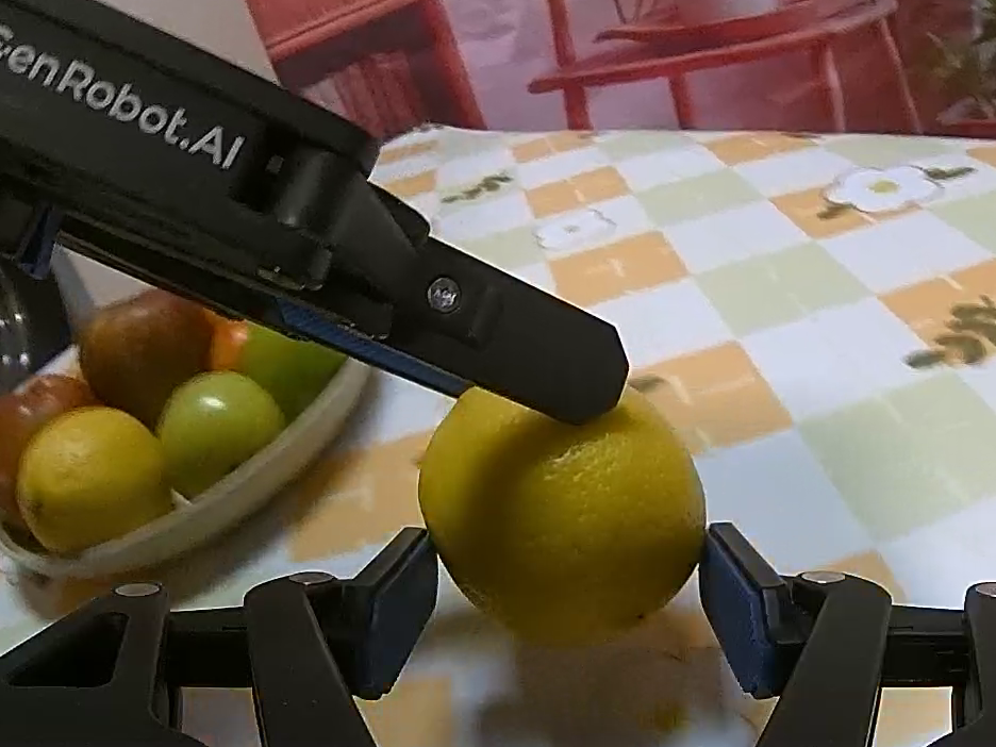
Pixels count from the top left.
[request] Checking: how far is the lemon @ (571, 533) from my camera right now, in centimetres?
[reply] 12.3 centimetres.
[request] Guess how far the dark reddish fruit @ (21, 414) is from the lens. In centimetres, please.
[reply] 26.4 centimetres.
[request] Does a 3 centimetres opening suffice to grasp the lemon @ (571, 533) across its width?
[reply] No.
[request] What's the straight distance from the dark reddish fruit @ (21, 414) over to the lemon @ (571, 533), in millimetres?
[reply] 262 millimetres.
